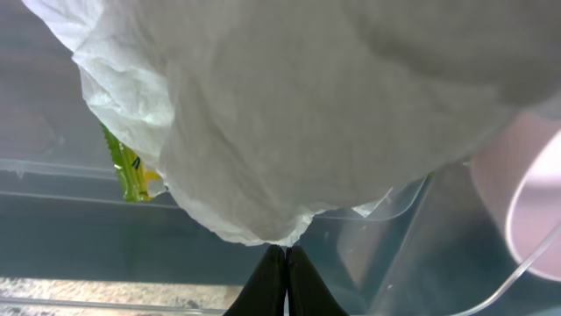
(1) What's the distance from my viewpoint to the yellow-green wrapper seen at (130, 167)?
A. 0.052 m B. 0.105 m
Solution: B
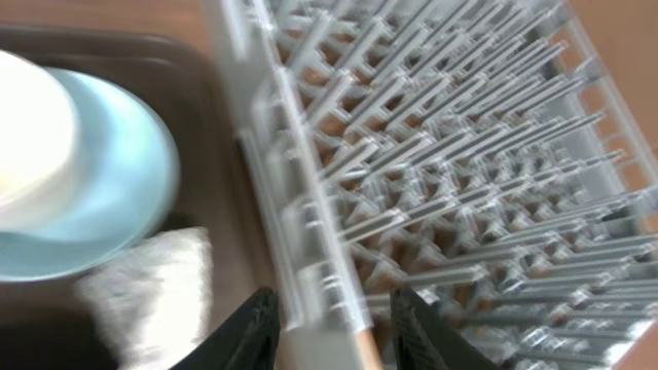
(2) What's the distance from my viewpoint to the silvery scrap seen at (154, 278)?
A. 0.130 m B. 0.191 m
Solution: B
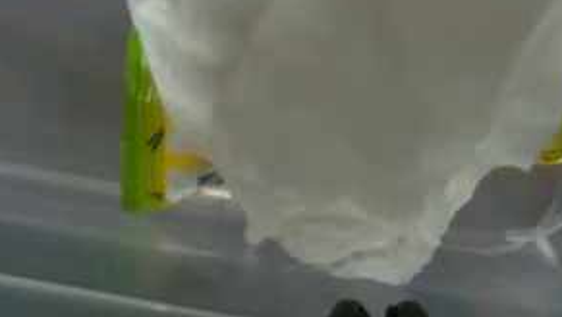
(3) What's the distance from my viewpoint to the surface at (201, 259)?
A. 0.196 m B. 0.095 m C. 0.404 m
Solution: A
